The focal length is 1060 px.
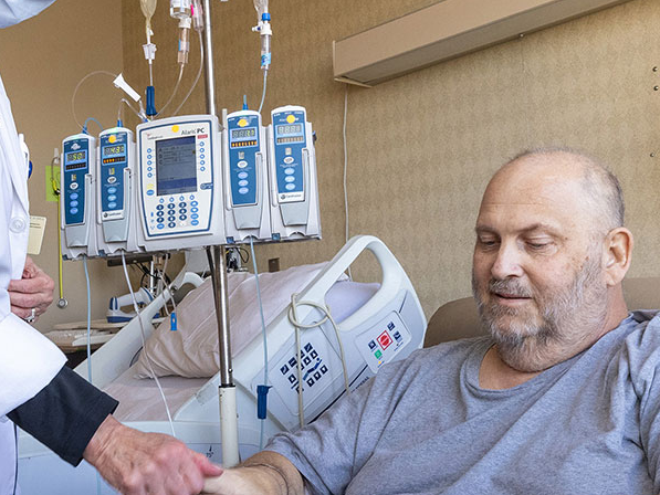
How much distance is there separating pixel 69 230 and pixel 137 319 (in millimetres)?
951

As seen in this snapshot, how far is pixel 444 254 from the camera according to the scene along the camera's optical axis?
3.39 metres

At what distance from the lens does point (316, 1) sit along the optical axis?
3918 mm

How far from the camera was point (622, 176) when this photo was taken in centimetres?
291

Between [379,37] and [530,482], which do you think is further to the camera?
[379,37]

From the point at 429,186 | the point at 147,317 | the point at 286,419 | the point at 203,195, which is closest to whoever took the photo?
the point at 203,195

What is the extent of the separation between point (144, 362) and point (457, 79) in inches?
53.1

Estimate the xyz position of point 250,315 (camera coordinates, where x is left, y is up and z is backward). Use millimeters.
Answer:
(197, -165, -2606)

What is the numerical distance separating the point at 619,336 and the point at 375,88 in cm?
228

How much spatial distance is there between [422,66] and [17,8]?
7.46 feet

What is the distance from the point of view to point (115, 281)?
4.91 metres

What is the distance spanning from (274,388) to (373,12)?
6.21 ft

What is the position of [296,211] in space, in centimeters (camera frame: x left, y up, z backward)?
(6, 6, -181)

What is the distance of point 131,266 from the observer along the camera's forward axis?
15.3 ft

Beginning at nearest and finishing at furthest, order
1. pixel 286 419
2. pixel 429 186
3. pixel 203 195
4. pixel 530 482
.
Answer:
pixel 530 482
pixel 203 195
pixel 286 419
pixel 429 186

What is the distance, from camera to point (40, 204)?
474cm

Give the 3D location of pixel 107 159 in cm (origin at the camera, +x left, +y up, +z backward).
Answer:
(40, 16, -188)

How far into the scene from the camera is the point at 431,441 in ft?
5.00

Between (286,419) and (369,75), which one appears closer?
(286,419)

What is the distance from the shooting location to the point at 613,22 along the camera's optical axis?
9.57 feet

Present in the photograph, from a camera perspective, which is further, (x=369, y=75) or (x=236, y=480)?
(x=369, y=75)

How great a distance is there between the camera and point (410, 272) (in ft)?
11.5

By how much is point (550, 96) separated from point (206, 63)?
1466mm
